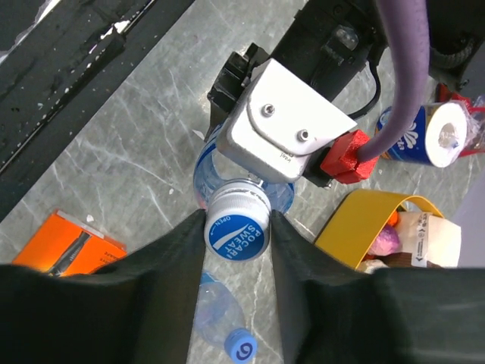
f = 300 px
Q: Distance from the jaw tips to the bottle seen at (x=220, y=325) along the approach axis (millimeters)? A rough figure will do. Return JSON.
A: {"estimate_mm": 8}
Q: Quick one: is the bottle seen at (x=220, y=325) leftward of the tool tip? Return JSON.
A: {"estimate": true}
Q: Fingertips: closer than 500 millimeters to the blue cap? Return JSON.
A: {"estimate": true}
